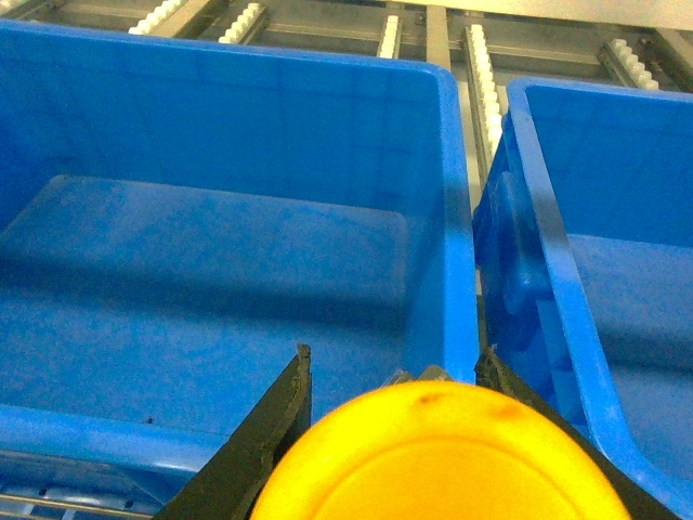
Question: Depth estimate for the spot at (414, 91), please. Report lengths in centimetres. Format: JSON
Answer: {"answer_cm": 36.2}

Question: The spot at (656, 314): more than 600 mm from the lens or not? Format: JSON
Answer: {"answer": false}

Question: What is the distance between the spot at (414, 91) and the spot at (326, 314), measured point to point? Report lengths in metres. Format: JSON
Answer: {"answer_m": 0.206}

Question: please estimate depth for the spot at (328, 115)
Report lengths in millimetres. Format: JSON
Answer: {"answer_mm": 387}

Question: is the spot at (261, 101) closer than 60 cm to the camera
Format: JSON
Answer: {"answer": true}

